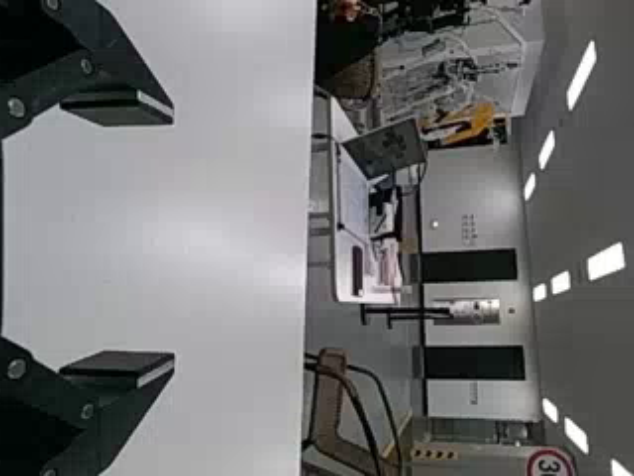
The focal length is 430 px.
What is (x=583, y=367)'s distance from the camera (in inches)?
217.34

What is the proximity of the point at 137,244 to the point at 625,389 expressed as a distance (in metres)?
5.314

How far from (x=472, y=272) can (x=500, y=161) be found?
2.115 metres

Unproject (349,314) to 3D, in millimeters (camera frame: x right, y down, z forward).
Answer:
(335, 760, 4287)

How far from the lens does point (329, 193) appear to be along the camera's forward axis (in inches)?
46.42

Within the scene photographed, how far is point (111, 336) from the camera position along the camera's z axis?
31.6 centimetres

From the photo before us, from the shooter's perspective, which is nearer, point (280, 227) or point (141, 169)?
point (141, 169)

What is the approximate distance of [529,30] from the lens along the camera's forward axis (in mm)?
6192

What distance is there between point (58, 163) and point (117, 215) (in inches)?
2.13

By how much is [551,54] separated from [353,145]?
646.6 cm

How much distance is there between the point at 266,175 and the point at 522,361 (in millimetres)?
8421

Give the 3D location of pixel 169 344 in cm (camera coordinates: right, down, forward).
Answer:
(-11.9, 8.7, 36.7)

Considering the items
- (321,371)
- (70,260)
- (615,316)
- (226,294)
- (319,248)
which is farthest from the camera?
(615,316)

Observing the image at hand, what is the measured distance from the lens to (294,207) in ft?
2.008

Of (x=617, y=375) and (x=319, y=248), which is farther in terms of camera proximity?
(x=617, y=375)

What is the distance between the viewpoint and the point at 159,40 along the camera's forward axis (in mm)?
380

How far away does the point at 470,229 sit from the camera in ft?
25.357

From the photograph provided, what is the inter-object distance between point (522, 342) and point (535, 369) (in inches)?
22.60

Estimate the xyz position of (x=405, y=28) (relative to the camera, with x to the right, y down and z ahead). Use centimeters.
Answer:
(67.4, -159.7, 320.7)

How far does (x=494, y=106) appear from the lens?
232.62 inches

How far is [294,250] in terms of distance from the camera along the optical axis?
0.606m

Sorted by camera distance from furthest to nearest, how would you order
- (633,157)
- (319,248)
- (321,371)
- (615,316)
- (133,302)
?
1. (615,316)
2. (633,157)
3. (319,248)
4. (321,371)
5. (133,302)

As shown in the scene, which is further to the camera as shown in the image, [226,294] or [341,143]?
[341,143]
